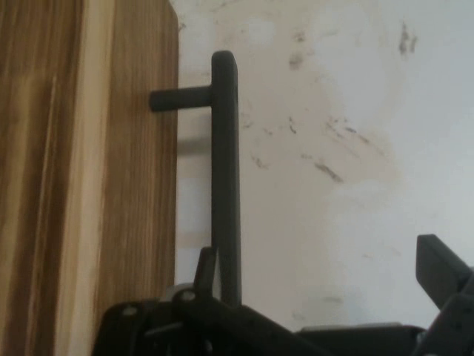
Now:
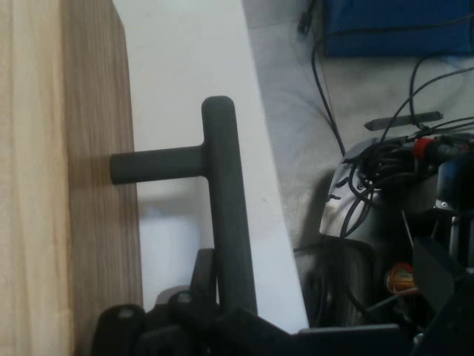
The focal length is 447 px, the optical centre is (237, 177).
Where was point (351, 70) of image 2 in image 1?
out of view
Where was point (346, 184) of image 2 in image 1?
out of view
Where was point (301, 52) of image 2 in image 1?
out of view
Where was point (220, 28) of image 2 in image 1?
out of view
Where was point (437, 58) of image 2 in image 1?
out of view
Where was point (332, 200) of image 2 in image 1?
out of view
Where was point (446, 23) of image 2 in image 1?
out of view
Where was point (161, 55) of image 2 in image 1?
out of view
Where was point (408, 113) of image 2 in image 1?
out of view
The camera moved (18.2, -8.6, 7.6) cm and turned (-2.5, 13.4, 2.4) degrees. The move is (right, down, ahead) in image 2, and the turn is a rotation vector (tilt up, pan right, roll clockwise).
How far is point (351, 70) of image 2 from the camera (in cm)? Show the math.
Same point in image 1: out of view, so can't triangulate
Estimated depth ≈ 92.6 cm
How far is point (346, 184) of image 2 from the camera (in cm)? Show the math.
Same point in image 1: out of view, so can't triangulate
Estimated depth ≈ 71.5 cm
